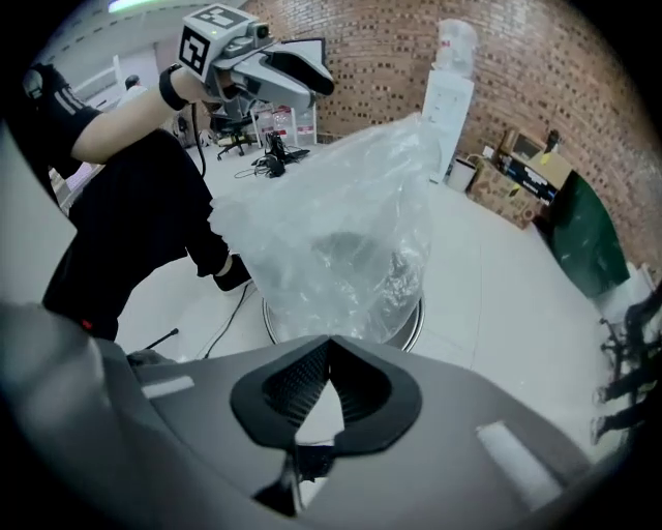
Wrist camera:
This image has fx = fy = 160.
How much farther pixel (235, 133) is than pixel (230, 330) from the camera: 42.7 inches.
How much farther pixel (437, 292) is than pixel (230, 328) from the camera: 3.1 inches.
How much farther pixel (442, 228) is than pixel (214, 317) from the camera: 10.8 inches.
Straight-line distance, pixel (230, 330) to pixel (437, 292): 30.0 inches.
From where the picture was taken, pixel (193, 294) is about 20.4 inches away.
The distance of pixel (214, 317) from pixel (442, 228) is about 44.6 inches.
The real-world distance between pixel (230, 328) and pixel (235, 133) is approximately 94.2 inches.
